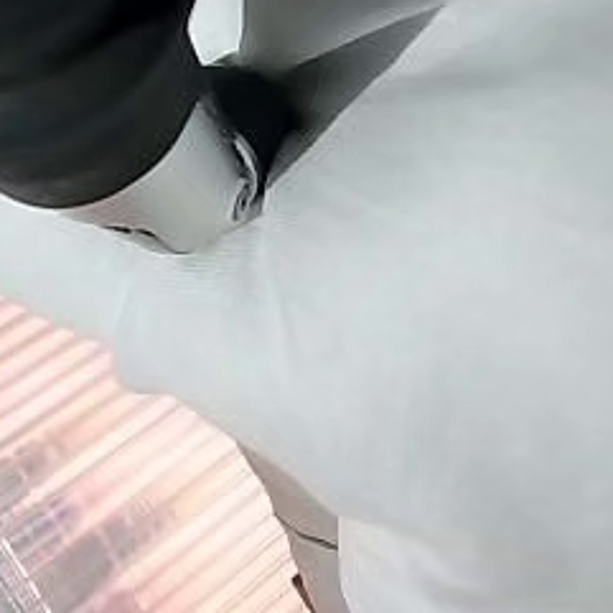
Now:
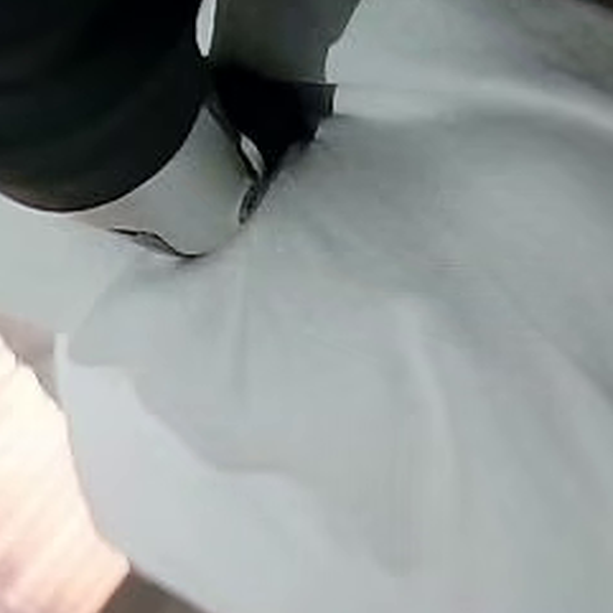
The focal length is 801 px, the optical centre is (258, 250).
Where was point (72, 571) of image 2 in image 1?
out of view
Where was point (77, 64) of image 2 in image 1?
on the gripper
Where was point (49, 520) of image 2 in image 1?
out of view
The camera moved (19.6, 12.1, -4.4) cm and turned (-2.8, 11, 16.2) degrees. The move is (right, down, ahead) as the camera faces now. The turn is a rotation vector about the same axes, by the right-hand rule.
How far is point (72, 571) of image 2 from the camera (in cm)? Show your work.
Same point in image 1: out of view, so can't triangulate
Estimated depth ≈ 125.7 cm
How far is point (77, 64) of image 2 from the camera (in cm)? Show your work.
Same point in image 1: it moves with the camera, so can't triangulate
Estimated depth ≈ 7.7 cm
